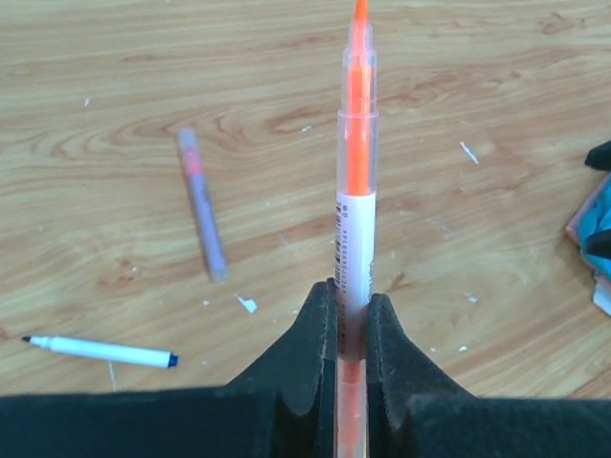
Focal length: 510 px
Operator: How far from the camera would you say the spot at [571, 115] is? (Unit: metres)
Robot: I'd say 0.527 m.
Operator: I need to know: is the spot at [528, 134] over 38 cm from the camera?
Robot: yes
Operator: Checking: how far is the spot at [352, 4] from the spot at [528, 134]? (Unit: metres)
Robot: That's roughly 0.219 m.
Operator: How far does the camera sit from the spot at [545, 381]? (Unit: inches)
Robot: I'd estimate 15.2 in.
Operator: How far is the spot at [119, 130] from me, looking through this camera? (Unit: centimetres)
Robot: 38.6 cm from the camera.
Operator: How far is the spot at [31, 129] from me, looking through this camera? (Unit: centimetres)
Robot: Around 37.0 cm.
